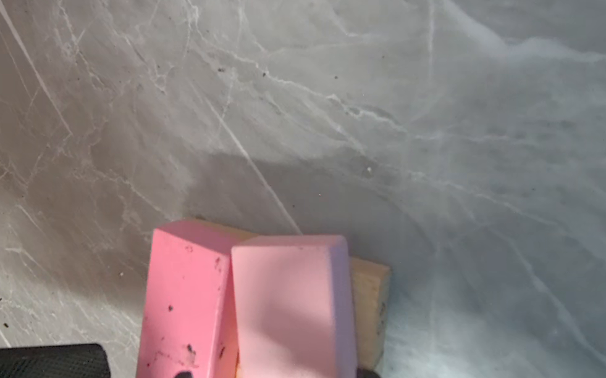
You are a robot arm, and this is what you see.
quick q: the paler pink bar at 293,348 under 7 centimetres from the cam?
No.
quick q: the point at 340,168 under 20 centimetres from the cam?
Yes.
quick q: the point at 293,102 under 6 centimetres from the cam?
No.
